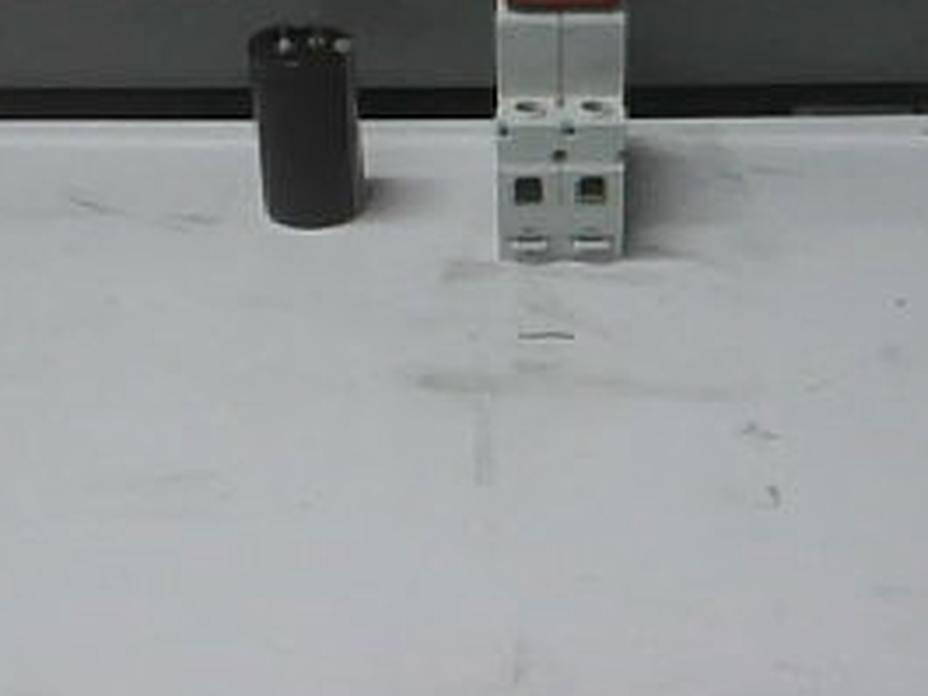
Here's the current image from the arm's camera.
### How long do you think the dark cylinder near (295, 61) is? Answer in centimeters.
5.5 centimeters

